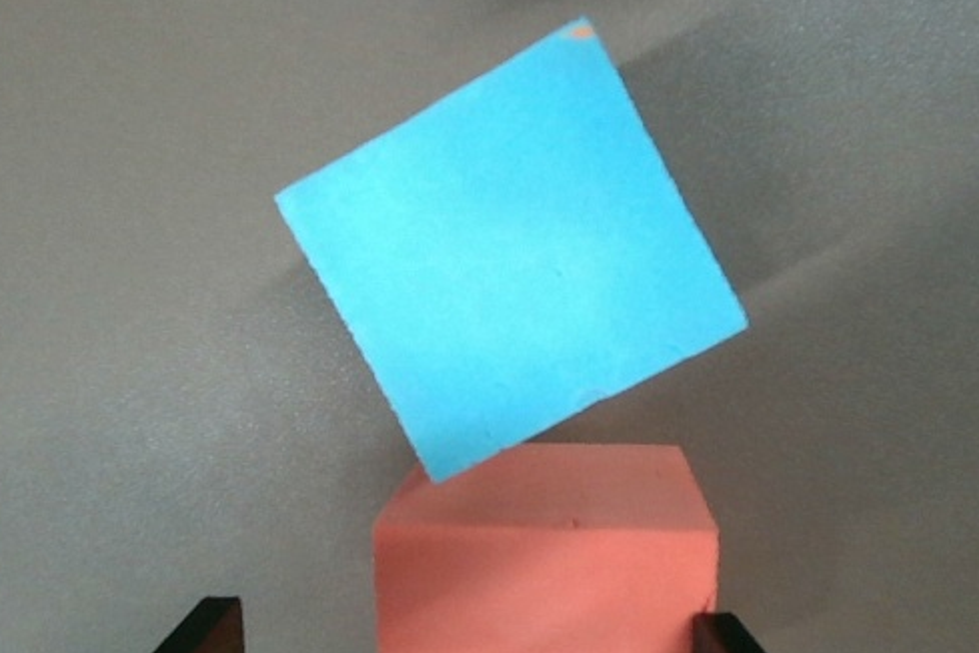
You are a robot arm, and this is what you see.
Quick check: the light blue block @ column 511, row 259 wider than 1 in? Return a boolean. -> True
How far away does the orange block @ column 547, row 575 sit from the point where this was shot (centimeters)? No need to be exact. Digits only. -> 14
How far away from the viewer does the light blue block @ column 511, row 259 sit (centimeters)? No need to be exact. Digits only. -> 13
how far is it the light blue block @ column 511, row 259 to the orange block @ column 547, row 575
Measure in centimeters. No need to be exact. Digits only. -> 6
